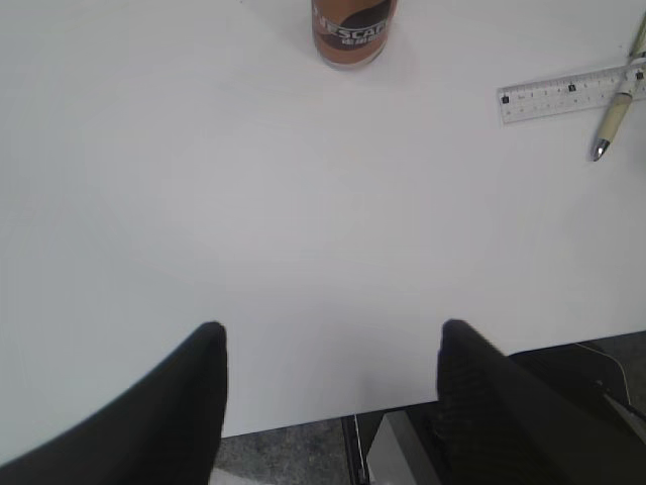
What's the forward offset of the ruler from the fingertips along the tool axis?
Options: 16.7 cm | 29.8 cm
29.8 cm
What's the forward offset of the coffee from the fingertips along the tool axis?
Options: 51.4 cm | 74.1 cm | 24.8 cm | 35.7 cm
24.8 cm
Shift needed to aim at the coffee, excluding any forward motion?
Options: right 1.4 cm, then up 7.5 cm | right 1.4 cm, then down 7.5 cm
right 1.4 cm, then up 7.5 cm
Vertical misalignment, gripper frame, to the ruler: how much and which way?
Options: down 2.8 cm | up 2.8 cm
up 2.8 cm
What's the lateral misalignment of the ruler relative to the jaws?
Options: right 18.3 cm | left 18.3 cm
right 18.3 cm
